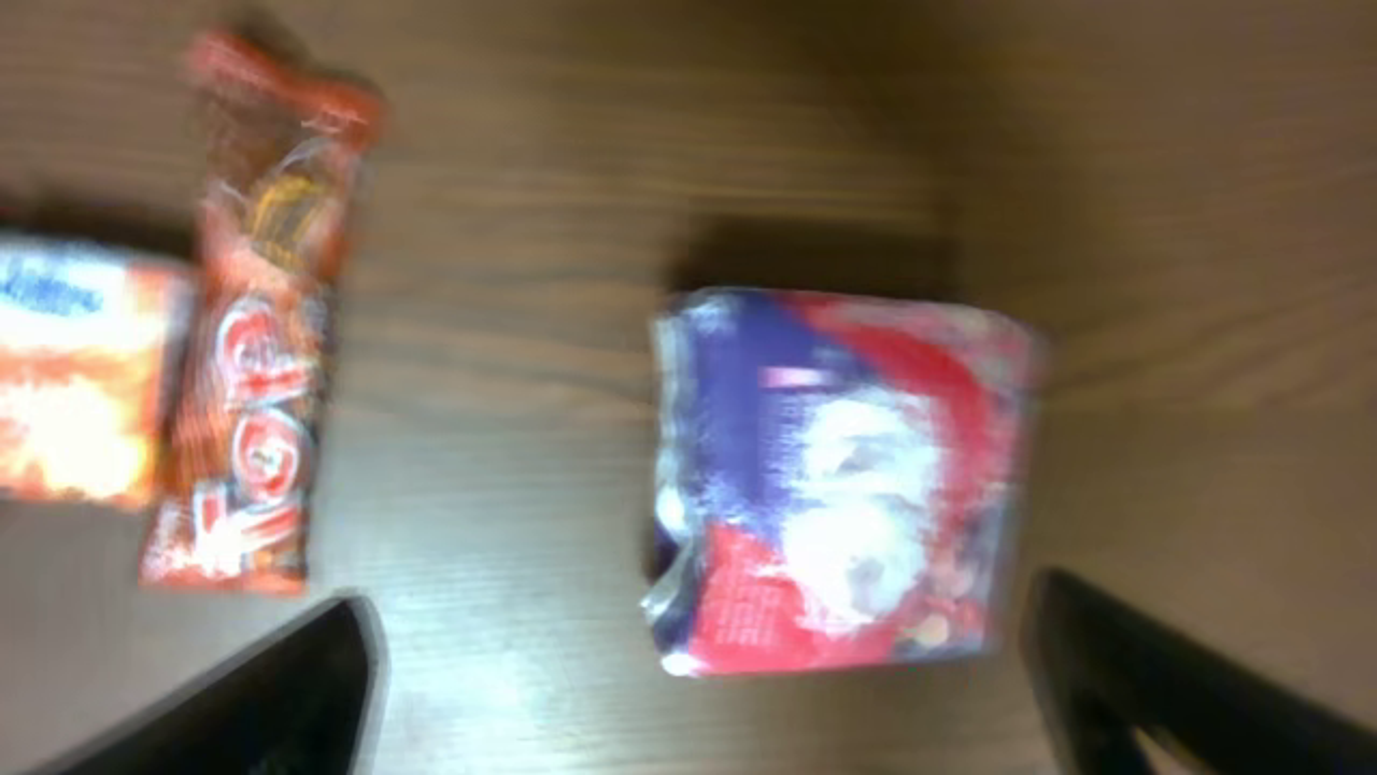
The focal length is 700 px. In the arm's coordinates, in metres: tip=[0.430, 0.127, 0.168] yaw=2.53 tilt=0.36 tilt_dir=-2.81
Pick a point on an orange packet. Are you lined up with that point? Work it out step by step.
Orange packet: at (289, 119)
Where the gripper would land: (585, 412)
Offset right in the image ≈ -0.095 m
Offset up in the image ≈ 0.101 m
Image right, in the arm's axes = (cos(yaw), sin(yaw)) = (cos(2.53), sin(2.53)) = (-0.819, 0.574)
Image up, in the arm's axes = (-sin(yaw), cos(yaw)) = (-0.574, -0.819)
Move = offset right · image right + offset up · image up = -0.095 · (-0.819, 0.574) + 0.101 · (-0.574, -0.819) = (0.020, -0.137) m
Target = tip + move = (0.430, 0.127) + (0.020, -0.137) = (0.450, -0.010) m
Length of the move = √(0.020² + (-0.137)²) = 0.138 m
Lined up (within 0.02 m)? 0.138 ≥ 0.02, so no
